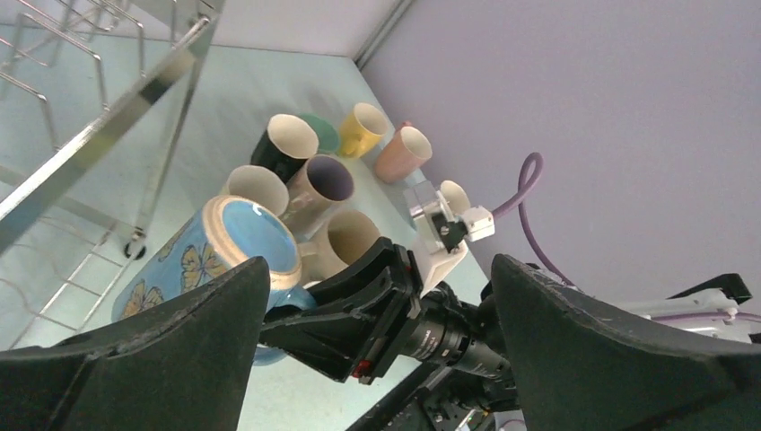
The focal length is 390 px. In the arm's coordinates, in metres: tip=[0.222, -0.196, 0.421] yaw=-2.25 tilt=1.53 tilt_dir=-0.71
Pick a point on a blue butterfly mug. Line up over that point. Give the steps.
Blue butterfly mug: pixel (233, 231)
Spot straight below the gripper: (166, 417)
Offset right in the image ≈ -0.034 m (measured parallel to the ground, though from here the point appears right of the landing spot)
Offset up in the image ≈ 0.069 m
Image right, in the arm's axes = (cos(yaw), sin(yaw)) = (cos(-2.25), sin(-2.25)) = (-0.628, -0.778)
Image up, in the arm's axes = (-sin(yaw), cos(yaw)) = (0.778, -0.628)
Move = offset right × image right + offset up × image up = -0.034 × (-0.628, -0.778) + 0.069 × (0.778, -0.628) = (0.075, -0.017) m
Goal = tip + move = (0.222, -0.196) + (0.075, -0.017) = (0.297, -0.213) m
Distance to move = √(0.075² + (-0.017)²) = 0.077 m
Lined up to begin with (within 0.02 m)? 0.077 ≥ 0.02, so no
